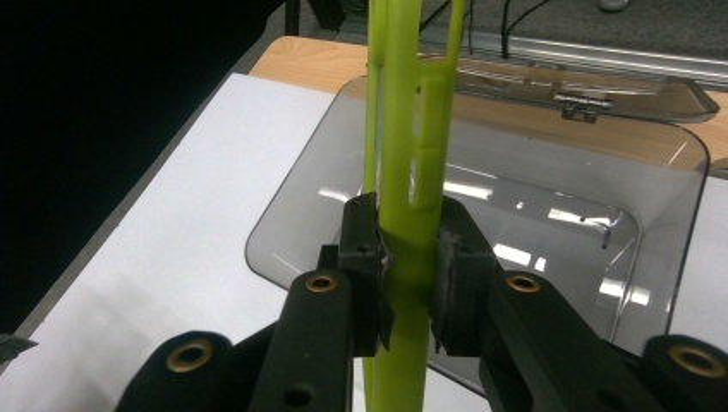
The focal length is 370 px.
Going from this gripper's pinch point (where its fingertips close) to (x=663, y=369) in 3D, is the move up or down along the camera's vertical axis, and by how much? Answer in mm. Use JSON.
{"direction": "down", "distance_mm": 17}

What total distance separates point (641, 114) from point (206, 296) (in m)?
0.375

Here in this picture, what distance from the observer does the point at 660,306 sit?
17.4 cm

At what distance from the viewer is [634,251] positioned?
0.863ft

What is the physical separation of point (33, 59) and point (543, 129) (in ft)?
3.309

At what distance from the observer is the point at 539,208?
0.299 m

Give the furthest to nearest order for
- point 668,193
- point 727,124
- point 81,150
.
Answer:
point 81,150 → point 727,124 → point 668,193

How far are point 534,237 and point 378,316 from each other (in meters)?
0.249

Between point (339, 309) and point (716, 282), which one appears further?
point (716, 282)

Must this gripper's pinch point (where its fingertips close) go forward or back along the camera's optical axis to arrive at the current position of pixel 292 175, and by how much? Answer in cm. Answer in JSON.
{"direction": "forward", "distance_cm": 15.8}

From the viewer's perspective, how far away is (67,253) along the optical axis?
1.006 m

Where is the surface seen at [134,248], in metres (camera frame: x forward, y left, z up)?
(0.427, 0.263, -0.049)

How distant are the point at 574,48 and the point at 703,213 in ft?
3.138

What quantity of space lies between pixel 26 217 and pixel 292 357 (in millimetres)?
1148

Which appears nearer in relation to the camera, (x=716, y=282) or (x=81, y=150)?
(x=716, y=282)

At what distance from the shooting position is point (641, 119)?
0.206 m

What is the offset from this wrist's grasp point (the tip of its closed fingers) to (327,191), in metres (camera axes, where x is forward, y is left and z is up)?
(0.203, 0.039, 0.018)

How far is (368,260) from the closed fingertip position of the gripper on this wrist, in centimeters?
3.7

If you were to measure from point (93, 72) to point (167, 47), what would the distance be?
8.19 inches

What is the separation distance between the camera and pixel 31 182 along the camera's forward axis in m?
0.862

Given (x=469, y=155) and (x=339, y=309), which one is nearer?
(x=339, y=309)

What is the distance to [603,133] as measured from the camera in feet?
0.757

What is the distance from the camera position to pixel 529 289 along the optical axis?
0.071 metres

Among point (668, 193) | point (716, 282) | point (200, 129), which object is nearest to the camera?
point (668, 193)

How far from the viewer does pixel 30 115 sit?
2.661ft

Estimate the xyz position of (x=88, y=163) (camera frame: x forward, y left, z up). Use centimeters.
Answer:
(94.6, 70.2, 10.6)

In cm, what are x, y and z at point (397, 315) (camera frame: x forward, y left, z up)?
(9.2, -0.8, -2.7)
